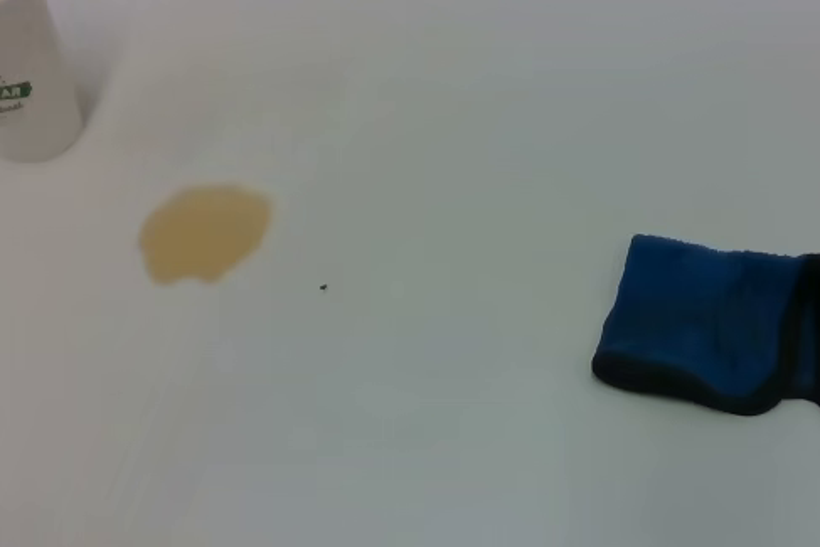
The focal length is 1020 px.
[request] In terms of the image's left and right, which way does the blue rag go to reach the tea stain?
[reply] left
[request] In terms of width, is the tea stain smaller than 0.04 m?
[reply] no
